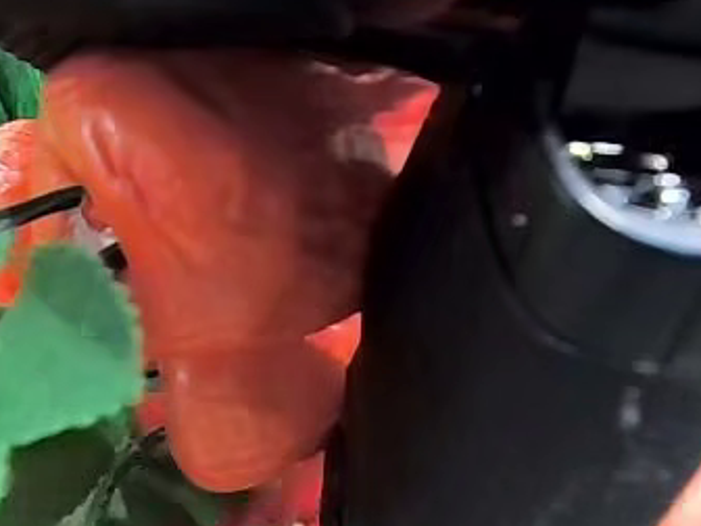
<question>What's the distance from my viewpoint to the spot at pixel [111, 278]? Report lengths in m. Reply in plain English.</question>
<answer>From the lens, the spot at pixel [111, 278] is about 0.067 m away.</answer>
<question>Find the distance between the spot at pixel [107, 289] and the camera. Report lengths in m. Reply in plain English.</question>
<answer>Measured from the camera, the spot at pixel [107, 289] is 0.067 m away.</answer>
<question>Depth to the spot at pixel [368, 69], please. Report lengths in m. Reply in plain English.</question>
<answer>The image puts the spot at pixel [368, 69] at a depth of 0.069 m.</answer>
